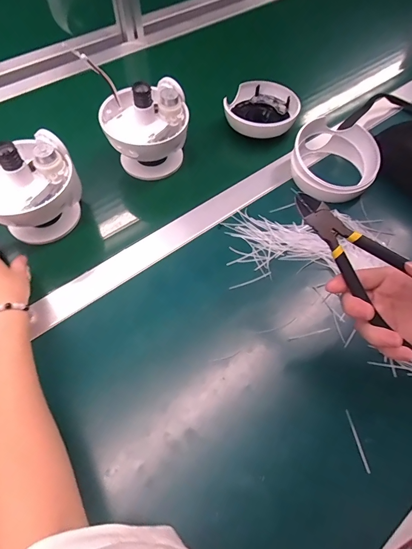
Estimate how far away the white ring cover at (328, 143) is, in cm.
47.2
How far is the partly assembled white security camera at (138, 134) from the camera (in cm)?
46.1
